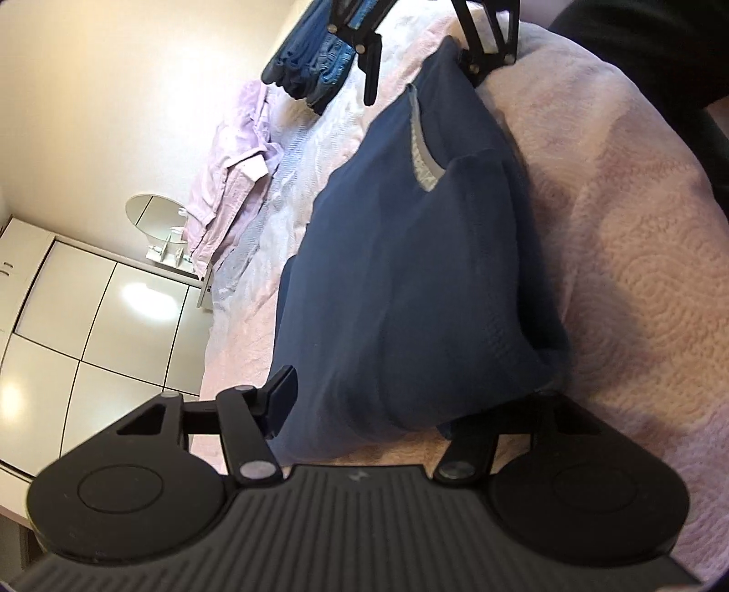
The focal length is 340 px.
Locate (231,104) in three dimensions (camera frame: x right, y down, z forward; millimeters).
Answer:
(-440, -629, 981)

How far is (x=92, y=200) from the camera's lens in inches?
59.86

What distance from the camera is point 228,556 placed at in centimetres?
3.6

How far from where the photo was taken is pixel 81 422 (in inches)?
50.30

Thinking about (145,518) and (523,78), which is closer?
(145,518)

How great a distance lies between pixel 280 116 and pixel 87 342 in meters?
1.69

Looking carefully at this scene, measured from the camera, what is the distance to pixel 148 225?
1839 mm

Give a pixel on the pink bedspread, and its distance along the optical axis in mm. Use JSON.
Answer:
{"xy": [638, 273], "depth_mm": 80}

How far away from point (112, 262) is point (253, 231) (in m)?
1.48

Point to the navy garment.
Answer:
[410, 273]

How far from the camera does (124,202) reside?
1.59 metres

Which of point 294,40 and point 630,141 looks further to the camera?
point 294,40

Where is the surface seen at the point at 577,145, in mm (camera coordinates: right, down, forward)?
(91, -60, 112)

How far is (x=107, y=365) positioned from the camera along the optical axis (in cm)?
151.3

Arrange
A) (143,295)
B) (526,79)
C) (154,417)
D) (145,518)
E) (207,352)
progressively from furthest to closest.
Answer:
(143,295), (207,352), (526,79), (154,417), (145,518)

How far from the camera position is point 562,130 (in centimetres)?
12.1

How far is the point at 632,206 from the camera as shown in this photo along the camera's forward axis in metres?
0.09

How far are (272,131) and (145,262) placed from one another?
148.7 centimetres

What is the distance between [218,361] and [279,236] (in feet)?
1.64
